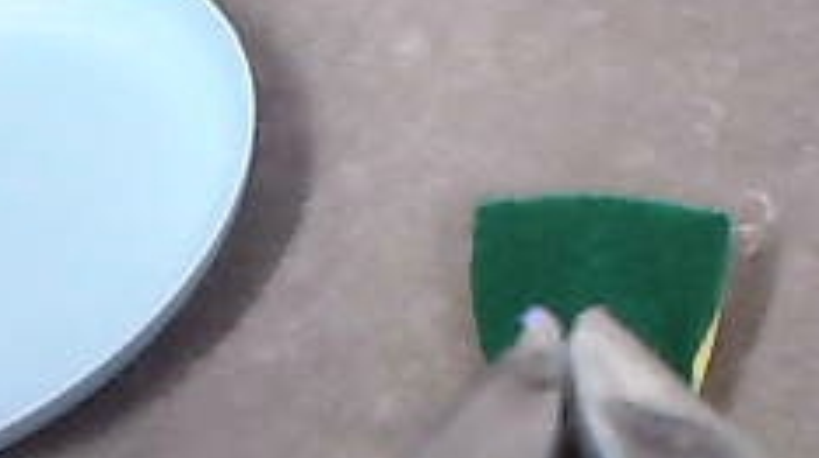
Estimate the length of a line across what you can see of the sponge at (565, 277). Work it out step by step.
Real span ~ 6.4 cm
Opposite edges: (474, 265), (724, 299)
Apparent span = sqrt((724 - 474)**2 + (299 - 265)**2) = 252 px
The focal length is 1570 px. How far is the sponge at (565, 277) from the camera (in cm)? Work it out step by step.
Distance from the camera = focal length * real span / apparent span = 1570 * 6.4 / 252 = 39.9 cm
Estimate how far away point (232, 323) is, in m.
0.437
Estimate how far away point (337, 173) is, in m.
0.471
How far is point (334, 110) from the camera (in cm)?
49.0
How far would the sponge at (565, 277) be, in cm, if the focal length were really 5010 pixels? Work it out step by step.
Distance from the camera = focal length * real span / apparent span = 5010 * 6.4 / 252 = 127.2 cm
